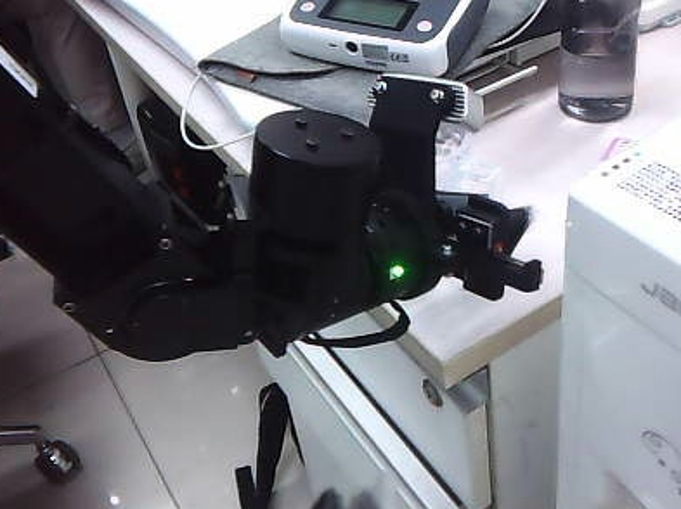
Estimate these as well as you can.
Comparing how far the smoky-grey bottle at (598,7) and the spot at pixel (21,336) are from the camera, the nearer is the smoky-grey bottle at (598,7).
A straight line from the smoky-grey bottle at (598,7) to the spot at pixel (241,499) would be 101 centimeters long.
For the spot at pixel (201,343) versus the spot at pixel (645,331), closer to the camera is the spot at pixel (645,331).
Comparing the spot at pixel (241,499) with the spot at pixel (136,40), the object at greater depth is the spot at pixel (241,499).
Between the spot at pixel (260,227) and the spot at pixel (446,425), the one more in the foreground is the spot at pixel (260,227).
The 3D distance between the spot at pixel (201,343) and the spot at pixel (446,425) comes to 28 centimeters.
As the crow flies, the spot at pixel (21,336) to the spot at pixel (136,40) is 102 centimeters.
